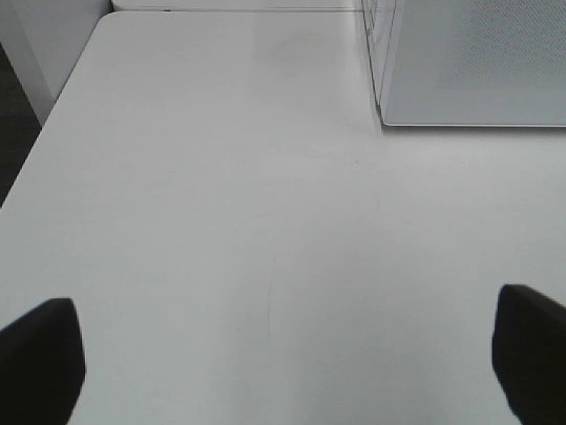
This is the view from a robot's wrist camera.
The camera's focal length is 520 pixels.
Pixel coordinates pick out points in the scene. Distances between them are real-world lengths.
- straight-line distance pixel column 291, row 381 to pixel column 139, row 289: 14.3 cm.
- range to pixel column 201, row 270: 42.8 cm.
- nearest to cam (pixel column 414, row 167|pixel column 415, row 316): Pixel column 415, row 316.
- straight-line distance pixel column 415, row 316 to pixel column 235, row 319: 13.6 cm.
- distance camera to pixel column 235, row 319: 39.8 cm.
- true distance pixel column 414, row 167 to pixel column 201, row 270: 22.5 cm.
- pixel column 252, row 295 z-depth: 41.1 cm.
- pixel column 139, row 289 depth value: 41.8 cm.
